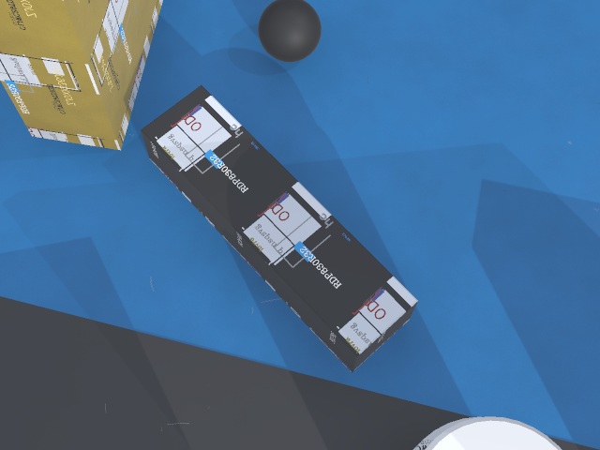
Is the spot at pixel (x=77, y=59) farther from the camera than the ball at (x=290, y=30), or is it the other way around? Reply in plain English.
The ball at (x=290, y=30), by depth.
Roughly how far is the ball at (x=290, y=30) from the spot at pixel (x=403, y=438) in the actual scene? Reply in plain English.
~9.7 inches
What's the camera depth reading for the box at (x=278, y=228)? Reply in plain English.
Estimated at 18.1 inches.
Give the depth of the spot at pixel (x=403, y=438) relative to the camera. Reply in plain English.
Approximately 17.8 inches.
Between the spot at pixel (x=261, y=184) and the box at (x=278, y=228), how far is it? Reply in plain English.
About 1.1 inches, straight-line.
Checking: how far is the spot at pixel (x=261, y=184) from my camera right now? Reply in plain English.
I'd estimate 18.5 inches.
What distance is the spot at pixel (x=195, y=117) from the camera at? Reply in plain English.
The spot at pixel (x=195, y=117) sits about 19.1 inches away.
